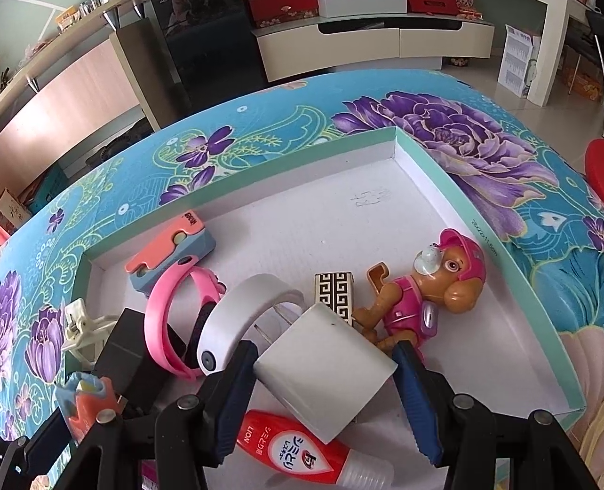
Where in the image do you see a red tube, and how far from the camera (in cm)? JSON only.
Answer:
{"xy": [296, 448], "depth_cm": 10.3}

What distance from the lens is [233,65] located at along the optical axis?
38.96 inches

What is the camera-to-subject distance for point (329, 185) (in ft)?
0.712

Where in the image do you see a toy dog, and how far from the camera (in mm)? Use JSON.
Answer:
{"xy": [433, 288], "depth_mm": 125}

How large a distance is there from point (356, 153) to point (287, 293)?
0.137 m

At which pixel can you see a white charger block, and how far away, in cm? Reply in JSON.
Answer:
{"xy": [324, 373], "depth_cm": 10.1}

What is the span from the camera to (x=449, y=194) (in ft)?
0.552

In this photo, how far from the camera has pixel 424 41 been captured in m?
1.071

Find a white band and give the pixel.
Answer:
[240, 321]

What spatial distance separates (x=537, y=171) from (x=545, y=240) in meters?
0.083

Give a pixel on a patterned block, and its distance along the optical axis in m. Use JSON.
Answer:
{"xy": [336, 293], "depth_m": 0.148}

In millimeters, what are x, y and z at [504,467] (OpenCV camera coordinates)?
(97, 106, 81)

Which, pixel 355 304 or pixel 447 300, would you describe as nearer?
pixel 447 300

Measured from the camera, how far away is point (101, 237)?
24.9 cm

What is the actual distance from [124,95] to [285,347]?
4.801 feet

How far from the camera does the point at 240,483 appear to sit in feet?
0.362

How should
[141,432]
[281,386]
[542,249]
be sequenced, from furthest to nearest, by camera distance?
[542,249] → [281,386] → [141,432]

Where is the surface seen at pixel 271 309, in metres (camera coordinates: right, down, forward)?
(-0.015, 0.032, 0.139)

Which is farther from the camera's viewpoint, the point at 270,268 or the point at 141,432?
the point at 270,268

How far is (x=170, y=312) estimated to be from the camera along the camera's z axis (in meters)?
0.180

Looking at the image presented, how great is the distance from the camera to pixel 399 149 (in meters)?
0.213
